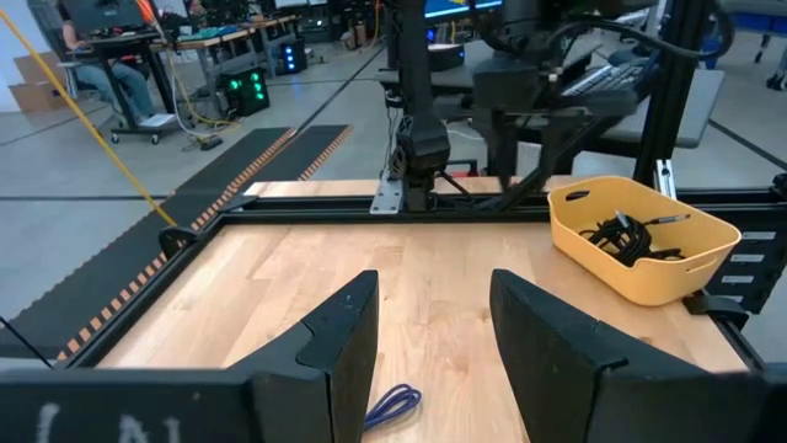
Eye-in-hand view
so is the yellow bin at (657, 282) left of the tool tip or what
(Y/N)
N

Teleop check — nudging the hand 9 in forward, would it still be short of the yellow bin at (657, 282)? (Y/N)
Y

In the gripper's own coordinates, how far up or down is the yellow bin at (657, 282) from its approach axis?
down by 6.3 in

